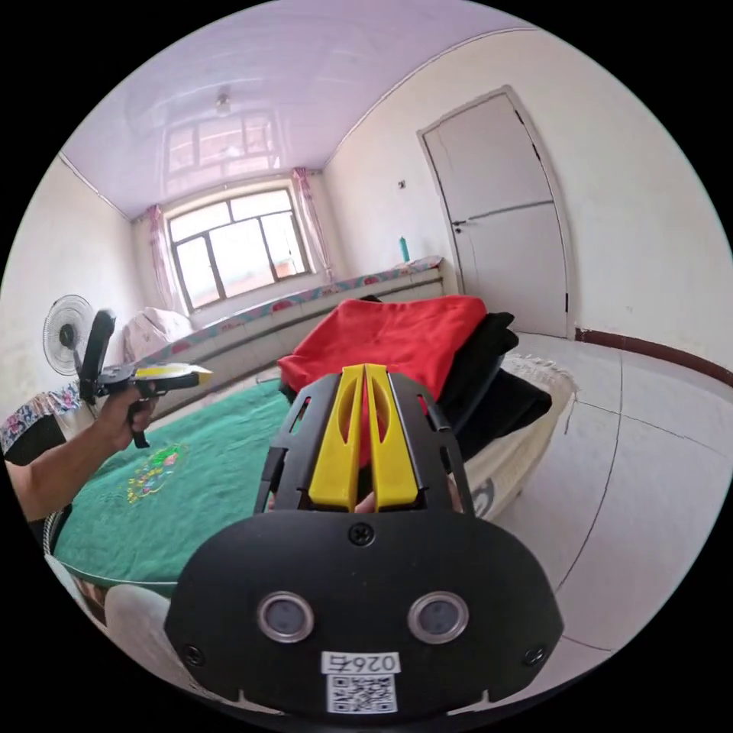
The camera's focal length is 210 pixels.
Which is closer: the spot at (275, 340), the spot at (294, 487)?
the spot at (294, 487)
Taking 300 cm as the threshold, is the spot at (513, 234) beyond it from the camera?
no
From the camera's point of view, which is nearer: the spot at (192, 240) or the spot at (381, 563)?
the spot at (381, 563)
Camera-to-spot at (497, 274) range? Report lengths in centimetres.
180 cm
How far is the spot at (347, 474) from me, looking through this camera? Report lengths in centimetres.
7 cm
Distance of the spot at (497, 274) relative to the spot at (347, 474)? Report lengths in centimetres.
239 cm
